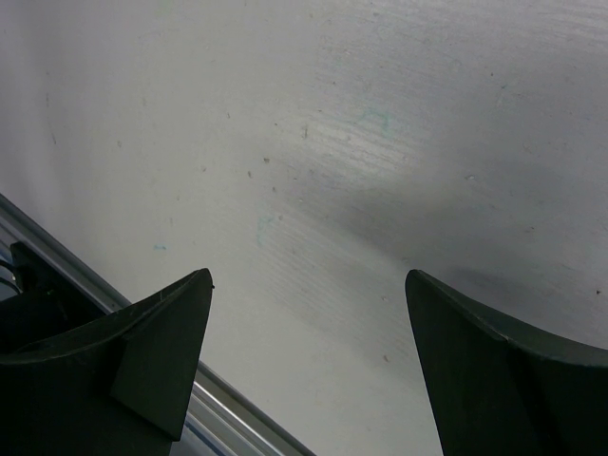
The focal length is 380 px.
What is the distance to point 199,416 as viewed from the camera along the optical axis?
326 millimetres

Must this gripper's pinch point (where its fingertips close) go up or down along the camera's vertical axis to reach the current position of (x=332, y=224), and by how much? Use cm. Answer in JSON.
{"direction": "up", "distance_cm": 2.3}

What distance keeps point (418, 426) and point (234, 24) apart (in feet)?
0.754

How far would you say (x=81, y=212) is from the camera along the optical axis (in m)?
0.332

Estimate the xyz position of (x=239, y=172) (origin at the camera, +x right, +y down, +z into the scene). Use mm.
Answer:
(-41, -35, 212)

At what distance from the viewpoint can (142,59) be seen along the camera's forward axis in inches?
8.86

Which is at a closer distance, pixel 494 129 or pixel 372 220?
pixel 494 129

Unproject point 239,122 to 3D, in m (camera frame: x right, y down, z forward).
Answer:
(-0.038, -0.060, 0.200)

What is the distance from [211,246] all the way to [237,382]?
112 millimetres

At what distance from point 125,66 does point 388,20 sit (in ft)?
0.575

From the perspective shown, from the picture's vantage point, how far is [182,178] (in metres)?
0.240

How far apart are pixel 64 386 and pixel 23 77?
0.357 m

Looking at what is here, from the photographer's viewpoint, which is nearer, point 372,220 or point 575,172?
point 575,172

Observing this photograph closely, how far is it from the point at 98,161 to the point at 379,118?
0.236m

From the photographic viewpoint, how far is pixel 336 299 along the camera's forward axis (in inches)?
8.03

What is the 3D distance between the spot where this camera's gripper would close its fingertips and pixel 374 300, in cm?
5.6

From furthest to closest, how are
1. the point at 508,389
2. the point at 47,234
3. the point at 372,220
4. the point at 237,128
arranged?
the point at 47,234 > the point at 237,128 > the point at 372,220 > the point at 508,389

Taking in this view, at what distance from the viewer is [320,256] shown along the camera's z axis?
0.201 metres

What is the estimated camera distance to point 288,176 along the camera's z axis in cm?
19.4

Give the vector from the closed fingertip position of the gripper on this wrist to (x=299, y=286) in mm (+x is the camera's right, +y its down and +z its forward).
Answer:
(-5, 12, 67)

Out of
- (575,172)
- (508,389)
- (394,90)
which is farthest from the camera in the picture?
(394,90)

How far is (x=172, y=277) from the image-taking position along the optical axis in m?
0.287

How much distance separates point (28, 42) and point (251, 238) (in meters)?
0.246

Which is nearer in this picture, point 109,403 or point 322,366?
point 109,403

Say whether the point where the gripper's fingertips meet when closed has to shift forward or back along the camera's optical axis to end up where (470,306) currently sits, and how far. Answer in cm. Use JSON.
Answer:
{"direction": "back", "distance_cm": 4.7}

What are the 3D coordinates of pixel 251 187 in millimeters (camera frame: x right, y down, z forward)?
(-34, -26, 211)

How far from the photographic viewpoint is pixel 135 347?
0.085 m
